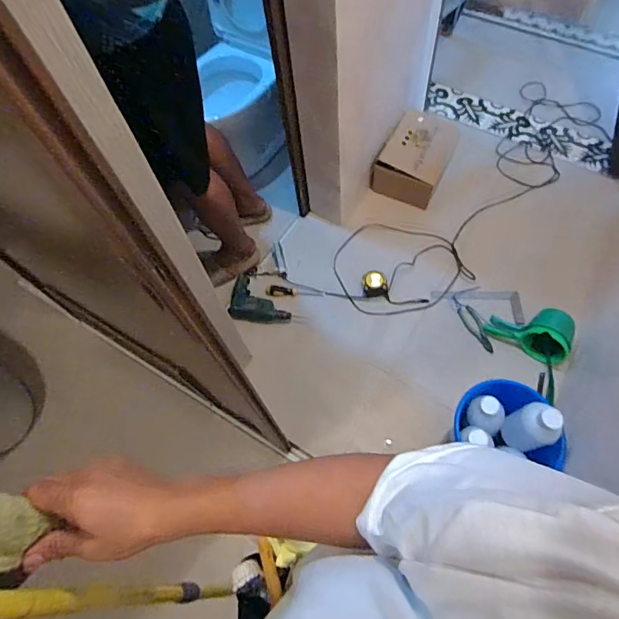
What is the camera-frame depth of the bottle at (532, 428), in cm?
105.6
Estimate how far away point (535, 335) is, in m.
1.358
